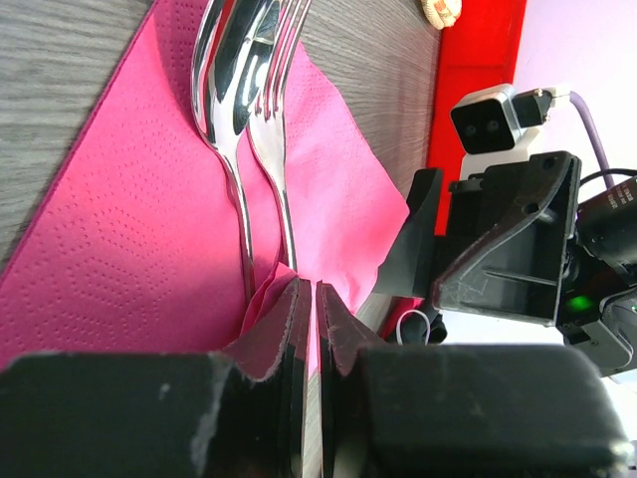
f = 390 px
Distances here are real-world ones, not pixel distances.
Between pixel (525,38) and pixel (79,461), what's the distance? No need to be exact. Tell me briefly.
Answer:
The distance from pixel (525,38) to pixel (79,461) is 81 centimeters.
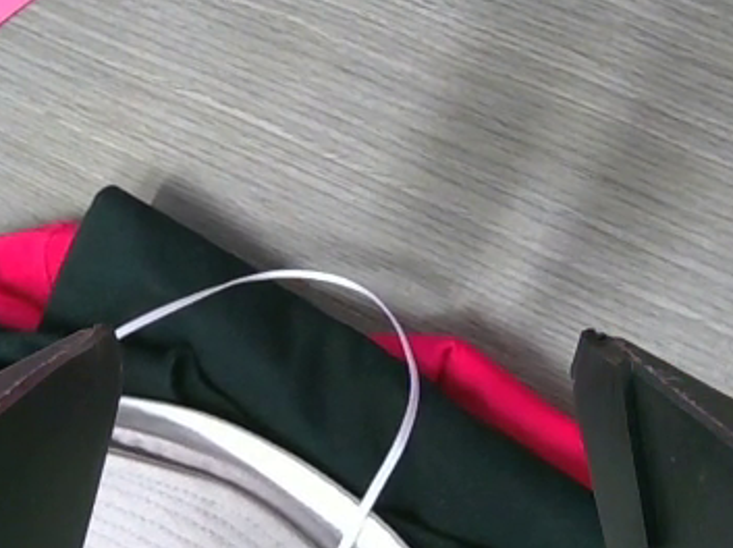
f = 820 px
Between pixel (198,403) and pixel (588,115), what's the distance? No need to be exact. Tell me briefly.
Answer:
The distance from pixel (198,403) to pixel (588,115) is 15 centimeters.
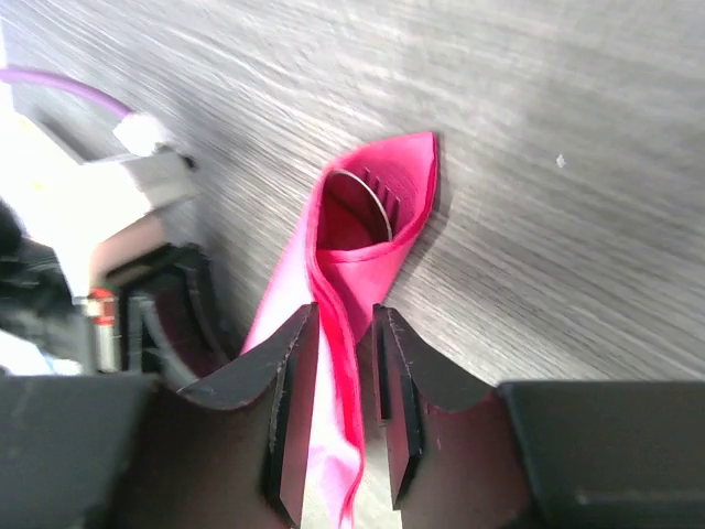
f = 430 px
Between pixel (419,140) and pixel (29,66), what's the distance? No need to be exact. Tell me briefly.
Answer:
The distance from pixel (419,140) to pixel (29,66) is 41 centimeters.
